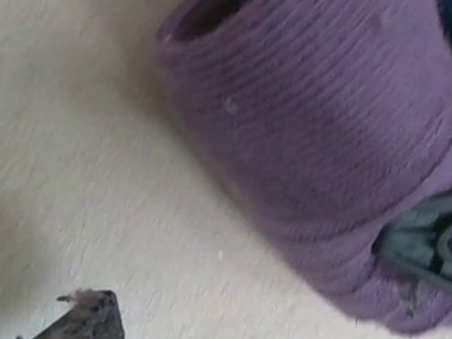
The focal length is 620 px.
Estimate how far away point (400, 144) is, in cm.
11.3
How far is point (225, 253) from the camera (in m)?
0.13
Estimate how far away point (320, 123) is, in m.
0.11
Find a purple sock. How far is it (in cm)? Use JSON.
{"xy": [323, 100], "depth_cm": 10.5}
